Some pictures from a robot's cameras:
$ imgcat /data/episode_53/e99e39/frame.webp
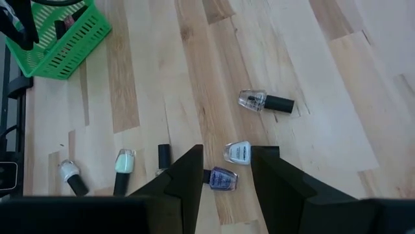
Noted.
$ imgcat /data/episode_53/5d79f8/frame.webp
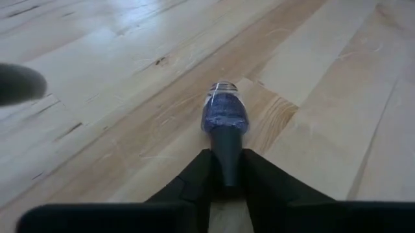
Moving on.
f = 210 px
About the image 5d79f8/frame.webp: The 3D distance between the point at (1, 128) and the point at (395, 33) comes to twenty-four centimetres.
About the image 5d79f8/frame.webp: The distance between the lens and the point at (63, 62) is twelve centimetres.
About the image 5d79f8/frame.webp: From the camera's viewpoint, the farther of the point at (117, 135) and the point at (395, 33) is the point at (395, 33).
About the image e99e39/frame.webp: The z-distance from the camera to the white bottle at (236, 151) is twenty-four centimetres.
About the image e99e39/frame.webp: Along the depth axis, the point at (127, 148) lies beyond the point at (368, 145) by nine centimetres.
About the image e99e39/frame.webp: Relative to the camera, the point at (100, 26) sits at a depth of thirty-four centimetres.
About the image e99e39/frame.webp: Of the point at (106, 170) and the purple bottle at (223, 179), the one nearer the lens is the purple bottle at (223, 179).
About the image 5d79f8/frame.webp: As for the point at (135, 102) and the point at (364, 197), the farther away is the point at (135, 102).
